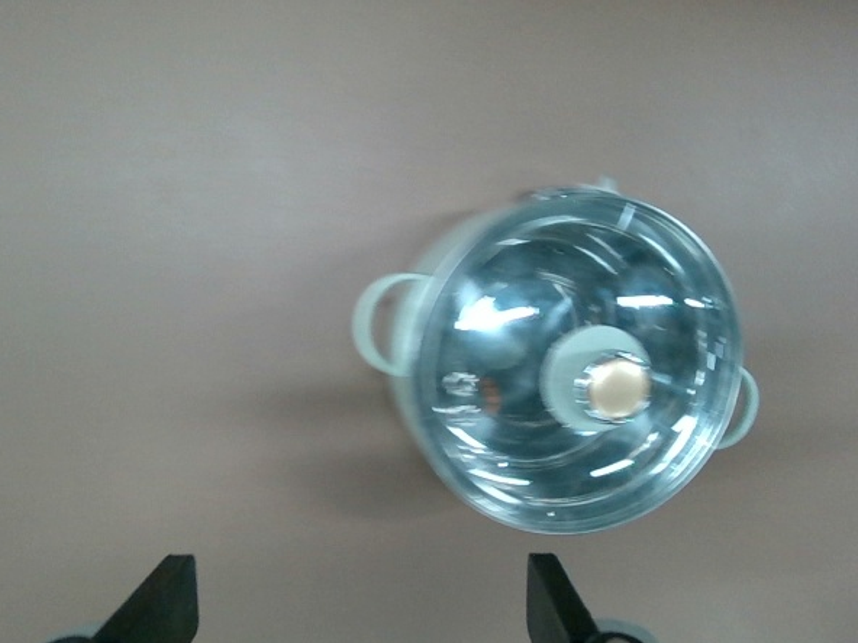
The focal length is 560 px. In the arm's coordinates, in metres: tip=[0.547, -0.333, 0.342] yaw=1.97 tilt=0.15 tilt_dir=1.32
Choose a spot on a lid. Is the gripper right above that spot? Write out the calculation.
Lid: at (573, 390)
Spot straight below the gripper: (341, 357)
Offset right in the picture ≈ 0.138 m
Offset up in the picture ≈ 0.006 m, after correcting for the viewing angle (in raw pixels, the point is below the landing spot)
Picture right, in the arm's axes = (cos(yaw), sin(yaw)) = (cos(1.97), sin(1.97)) = (-0.389, 0.921)
Picture up, in the arm's axes = (-sin(yaw), cos(yaw)) = (-0.921, -0.389)
Move = offset right × picture right + offset up × picture up = 0.138 × (-0.389, 0.921) + 0.006 × (-0.921, -0.389) = (-0.059, 0.125) m
New position = tip + move = (0.547, -0.333) + (-0.059, 0.125) = (0.488, -0.208) m
Length of the move = √((-0.059)² + 0.125²) = 0.138 m
Lined up (within 0.02 m)? 0.138 ≥ 0.02, so no
